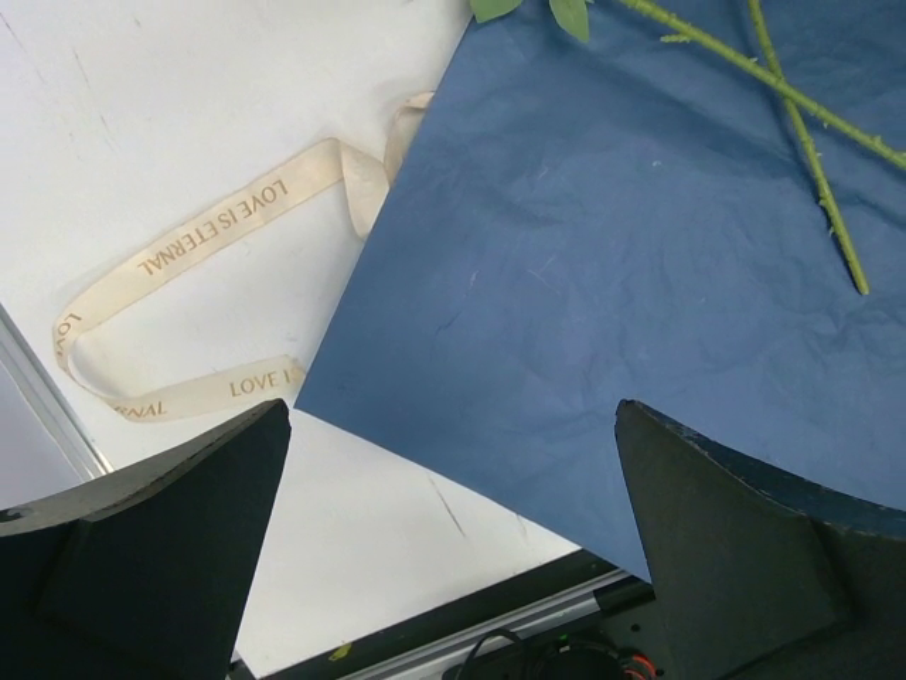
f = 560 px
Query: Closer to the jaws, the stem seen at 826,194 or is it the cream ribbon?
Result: the cream ribbon
